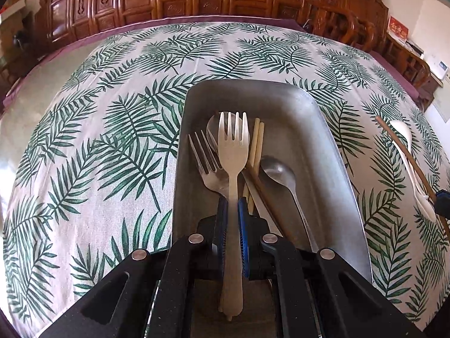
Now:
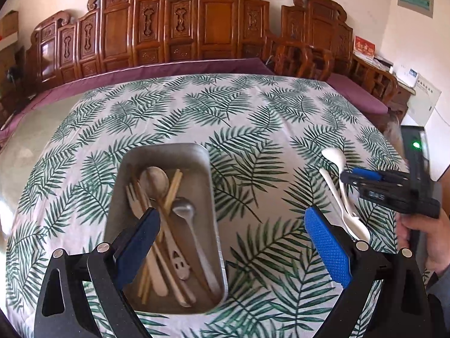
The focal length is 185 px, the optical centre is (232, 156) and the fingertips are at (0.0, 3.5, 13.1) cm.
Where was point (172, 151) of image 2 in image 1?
[255, 91]
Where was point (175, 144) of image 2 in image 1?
[259, 82]
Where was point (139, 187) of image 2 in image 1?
[212, 137]
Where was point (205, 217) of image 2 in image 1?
[304, 183]
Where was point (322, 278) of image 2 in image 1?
[404, 257]
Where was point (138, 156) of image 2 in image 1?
[207, 94]
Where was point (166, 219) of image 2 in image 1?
[254, 185]
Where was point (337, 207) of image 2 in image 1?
[409, 182]
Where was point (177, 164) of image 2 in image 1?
[258, 110]
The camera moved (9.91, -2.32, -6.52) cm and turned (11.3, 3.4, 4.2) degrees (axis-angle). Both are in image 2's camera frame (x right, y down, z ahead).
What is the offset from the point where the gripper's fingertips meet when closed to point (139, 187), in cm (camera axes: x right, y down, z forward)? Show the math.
Same point in image 1: (212, 137)
Lens distortion: too large to triangulate
Depth ≈ 23.9 cm
Right of the camera ≈ -13.3 cm
Down from the camera ≈ 4.3 cm
From the fingertips = (right, down, depth) - fingertips = (-13.3, 4.3, 23.9) - (0.0, 3.5, 13.1) = (-13.3, 0.8, 10.8) cm
Between the fingers? no
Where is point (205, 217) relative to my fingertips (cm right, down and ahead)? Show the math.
Same point in image 1: (304, 183)
Lens distortion: small
With the camera's turn undone = (304, 183) rotated by (-11.3, -3.4, -4.2) degrees = (298, 216)
Parallax in x = 298 - 205 = 93 px
Pixels from centre = 298 - 232 = 66 px
Depth = (focal length * move right - pixels from centre * move ahead) / parallax = (185 * 9.91 - 66 * (-6.52)) / 93 = (1833.35 - (-430.32)) / 93 = 2263.67 / 93 = 24.3 cm
Right of the camera ≈ -3.7 cm
Down from the camera ≈ 8.3 cm
From the fingertips = (right, down, depth) - fingertips = (-3.7, 8.3, 24.3) - (0.0, 3.5, 13.1) = (-3.7, 4.8, 11.2) cm
Between the fingers? no
